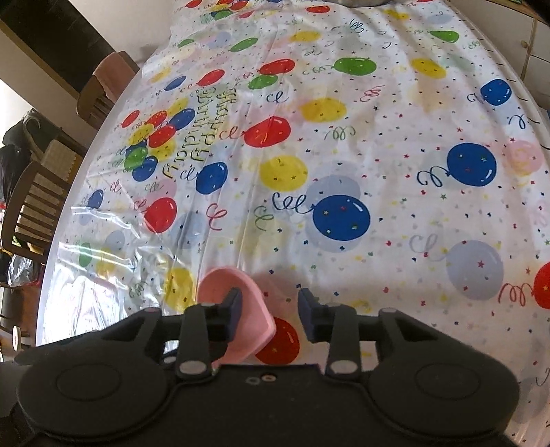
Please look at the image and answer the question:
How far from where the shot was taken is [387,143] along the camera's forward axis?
20.0 cm

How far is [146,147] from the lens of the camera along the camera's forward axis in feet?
1.085

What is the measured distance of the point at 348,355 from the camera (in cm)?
6.2

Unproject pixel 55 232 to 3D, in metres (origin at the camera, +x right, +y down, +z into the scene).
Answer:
(-0.428, -0.002, 0.379)

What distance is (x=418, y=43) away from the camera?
228mm

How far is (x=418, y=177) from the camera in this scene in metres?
0.180

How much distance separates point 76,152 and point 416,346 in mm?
2145

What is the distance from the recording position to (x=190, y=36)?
451mm

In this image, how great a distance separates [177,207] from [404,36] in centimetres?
37.5

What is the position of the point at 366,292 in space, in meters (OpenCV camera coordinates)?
(0.067, 0.041, 0.167)

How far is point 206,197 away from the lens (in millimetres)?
248

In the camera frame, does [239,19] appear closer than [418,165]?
No

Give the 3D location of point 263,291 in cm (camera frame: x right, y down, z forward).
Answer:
(-0.5, 4.4, 19.4)

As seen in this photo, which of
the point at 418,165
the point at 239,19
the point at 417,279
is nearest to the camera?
the point at 417,279

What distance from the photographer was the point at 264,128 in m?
0.255

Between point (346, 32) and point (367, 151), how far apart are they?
0.242 m

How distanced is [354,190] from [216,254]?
0.422 ft

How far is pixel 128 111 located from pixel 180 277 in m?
0.404

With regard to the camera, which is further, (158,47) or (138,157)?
(158,47)

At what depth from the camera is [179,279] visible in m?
0.226

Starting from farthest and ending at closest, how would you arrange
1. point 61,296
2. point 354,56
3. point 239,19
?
point 239,19
point 61,296
point 354,56

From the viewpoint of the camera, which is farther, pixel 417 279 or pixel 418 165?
pixel 418 165

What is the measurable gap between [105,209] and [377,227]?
35.3 centimetres
